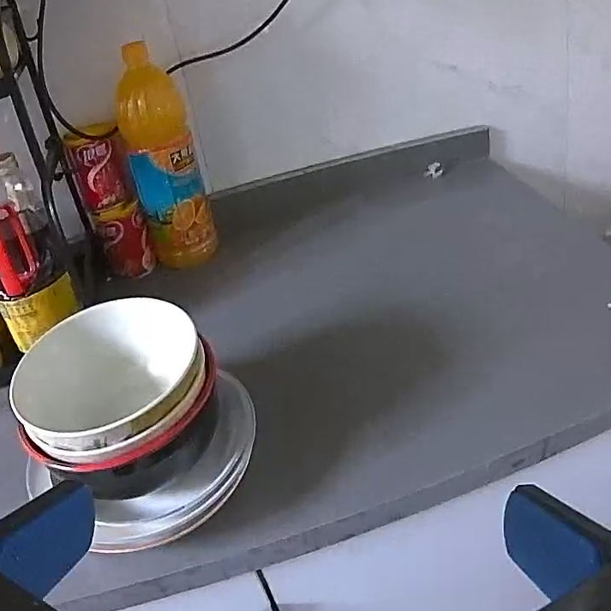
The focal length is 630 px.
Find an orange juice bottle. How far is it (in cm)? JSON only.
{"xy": [152, 122], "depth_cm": 69.2}
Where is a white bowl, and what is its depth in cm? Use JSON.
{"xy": [105, 374], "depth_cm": 53.8}
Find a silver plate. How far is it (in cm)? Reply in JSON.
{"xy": [148, 520], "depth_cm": 45.1}
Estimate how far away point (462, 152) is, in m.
0.921
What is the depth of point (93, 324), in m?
0.533
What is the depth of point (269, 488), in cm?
52.2
